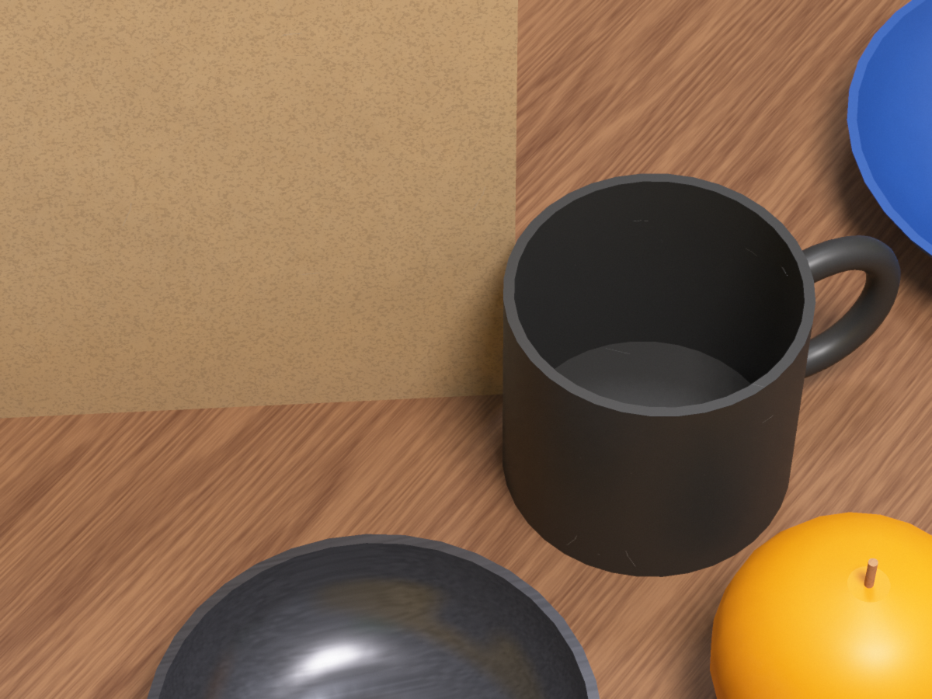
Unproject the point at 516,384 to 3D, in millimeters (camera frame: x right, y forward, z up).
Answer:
(14, 766, -10)

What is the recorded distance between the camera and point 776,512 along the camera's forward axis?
80.9 centimetres

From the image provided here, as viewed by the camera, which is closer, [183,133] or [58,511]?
[183,133]

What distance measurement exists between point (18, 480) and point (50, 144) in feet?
0.410

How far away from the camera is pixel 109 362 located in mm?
815

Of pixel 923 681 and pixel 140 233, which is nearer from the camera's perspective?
pixel 923 681

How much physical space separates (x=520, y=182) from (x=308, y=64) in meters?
0.180

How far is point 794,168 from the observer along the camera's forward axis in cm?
89.2

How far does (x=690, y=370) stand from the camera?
0.838 metres

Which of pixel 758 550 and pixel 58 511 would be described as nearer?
pixel 758 550

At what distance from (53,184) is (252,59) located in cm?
7.3

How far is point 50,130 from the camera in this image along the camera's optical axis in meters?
0.734

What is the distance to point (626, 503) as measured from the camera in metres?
0.770

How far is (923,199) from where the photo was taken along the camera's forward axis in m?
0.872

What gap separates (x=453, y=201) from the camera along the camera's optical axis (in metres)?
0.766

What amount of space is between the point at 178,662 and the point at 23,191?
0.440 feet

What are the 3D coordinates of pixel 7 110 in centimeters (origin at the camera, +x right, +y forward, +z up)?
(-12.0, 72.8, 6.3)
